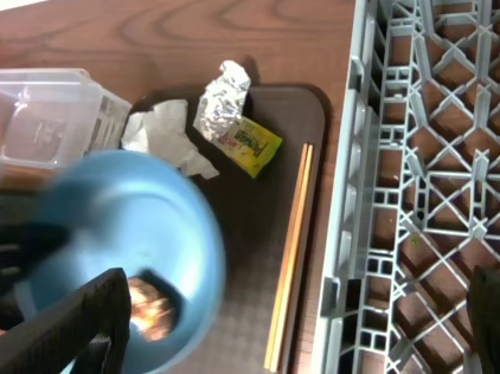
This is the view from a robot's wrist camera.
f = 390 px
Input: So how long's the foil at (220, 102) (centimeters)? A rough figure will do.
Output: 10 cm.
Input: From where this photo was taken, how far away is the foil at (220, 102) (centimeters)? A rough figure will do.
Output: 48 cm.
